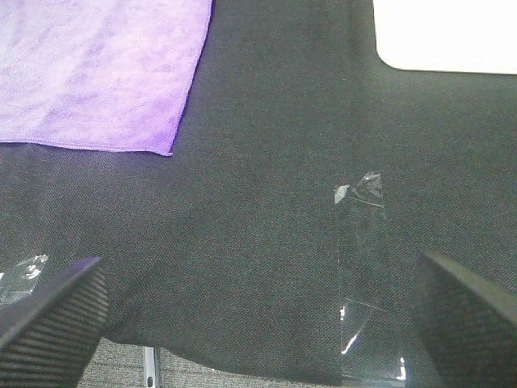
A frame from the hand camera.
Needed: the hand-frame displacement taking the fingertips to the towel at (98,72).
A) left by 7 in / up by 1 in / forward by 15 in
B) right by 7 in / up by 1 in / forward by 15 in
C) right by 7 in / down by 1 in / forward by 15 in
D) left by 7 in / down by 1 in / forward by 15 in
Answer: A
